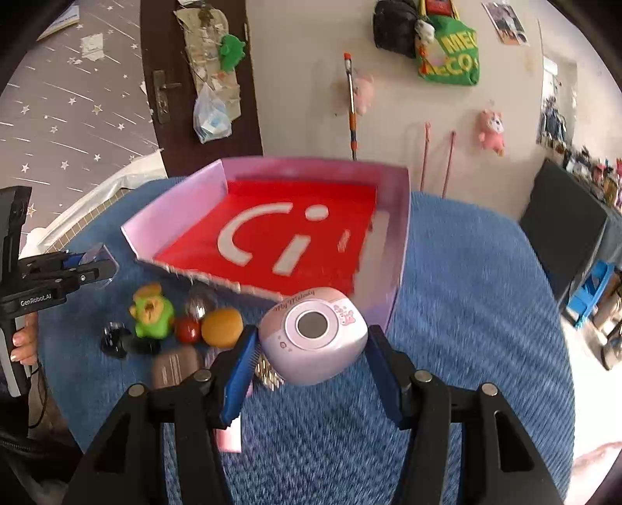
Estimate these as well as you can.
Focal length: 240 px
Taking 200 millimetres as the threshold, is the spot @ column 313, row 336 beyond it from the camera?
No
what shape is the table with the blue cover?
round
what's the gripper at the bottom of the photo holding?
a pink and white rounded gadget
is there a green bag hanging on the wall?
yes, there is
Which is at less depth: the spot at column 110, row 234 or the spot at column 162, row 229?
The spot at column 162, row 229.
